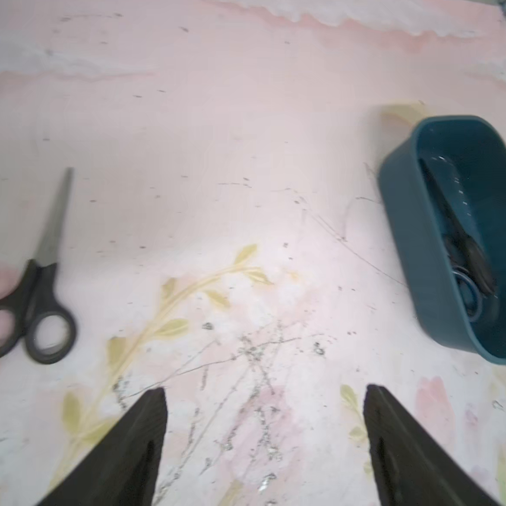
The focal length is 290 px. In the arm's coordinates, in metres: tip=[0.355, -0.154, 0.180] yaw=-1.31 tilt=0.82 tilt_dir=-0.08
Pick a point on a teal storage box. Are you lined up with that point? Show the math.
Teal storage box: pixel (462, 150)
Going straight down, the gripper lands at: (199, 363)
Error right in the picture ≈ 0.319 m
Error up in the picture ≈ 0.235 m
Picture right, in the arm's axes = (cos(yaw), sin(yaw)) = (cos(-1.31), sin(-1.31)) = (0.258, -0.966)
Picture up, in the arm's axes = (-sin(yaw), cos(yaw)) = (0.966, 0.258)
Move = error right × picture right + error up × picture up = 0.319 × (0.258, -0.966) + 0.235 × (0.966, 0.258) = (0.309, -0.248) m
Target = tip + move = (0.355, -0.154) + (0.309, -0.248) = (0.664, -0.402) m
Distance to move = √(0.309² + (-0.248)²) = 0.396 m
Lined up (within 0.02 m)? 0.396 ≥ 0.02, so no
